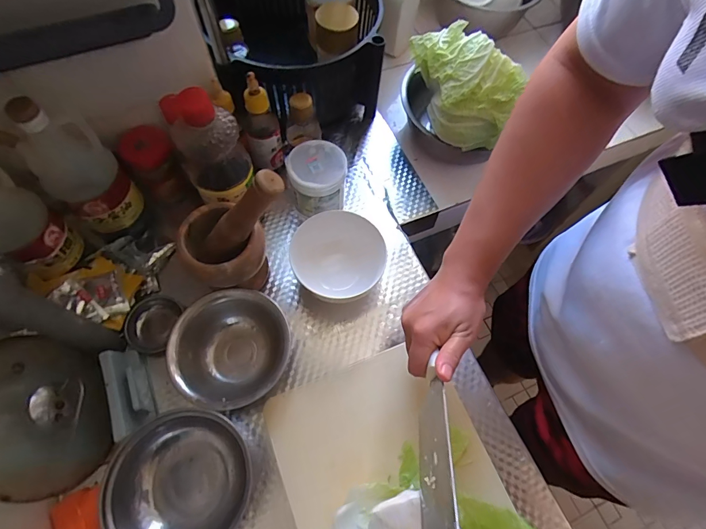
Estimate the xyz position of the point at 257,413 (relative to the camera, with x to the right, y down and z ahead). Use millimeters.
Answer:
(-121, 189, 483)

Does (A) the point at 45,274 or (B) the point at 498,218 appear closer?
(B) the point at 498,218

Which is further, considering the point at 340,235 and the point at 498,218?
the point at 340,235

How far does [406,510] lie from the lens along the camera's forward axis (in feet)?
1.153

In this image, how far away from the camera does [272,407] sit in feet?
1.570

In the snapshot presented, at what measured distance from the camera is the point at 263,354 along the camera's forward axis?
1.640ft

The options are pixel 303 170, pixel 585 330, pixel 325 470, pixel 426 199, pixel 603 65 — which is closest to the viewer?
pixel 603 65

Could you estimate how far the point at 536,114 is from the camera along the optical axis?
35.6 centimetres

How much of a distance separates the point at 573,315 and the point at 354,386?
27.2cm

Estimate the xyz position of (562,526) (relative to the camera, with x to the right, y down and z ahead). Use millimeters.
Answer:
(321, 401, 583)

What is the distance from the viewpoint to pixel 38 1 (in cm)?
36.0

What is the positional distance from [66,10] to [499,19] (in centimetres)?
73.8

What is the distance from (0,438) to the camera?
1.322 ft

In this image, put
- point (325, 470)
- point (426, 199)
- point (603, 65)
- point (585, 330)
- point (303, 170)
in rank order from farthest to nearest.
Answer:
point (426, 199)
point (303, 170)
point (325, 470)
point (585, 330)
point (603, 65)

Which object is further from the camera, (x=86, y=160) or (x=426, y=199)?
(x=426, y=199)

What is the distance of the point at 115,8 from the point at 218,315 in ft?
1.171

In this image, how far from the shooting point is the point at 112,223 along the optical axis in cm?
52.4

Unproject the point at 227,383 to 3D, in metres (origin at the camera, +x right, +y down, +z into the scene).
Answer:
(-0.156, 0.148, 0.476)

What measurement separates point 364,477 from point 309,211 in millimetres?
361

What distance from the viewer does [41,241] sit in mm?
455

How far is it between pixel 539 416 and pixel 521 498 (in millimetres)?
148

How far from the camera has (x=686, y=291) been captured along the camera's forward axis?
246mm

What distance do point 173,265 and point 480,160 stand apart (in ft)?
1.697
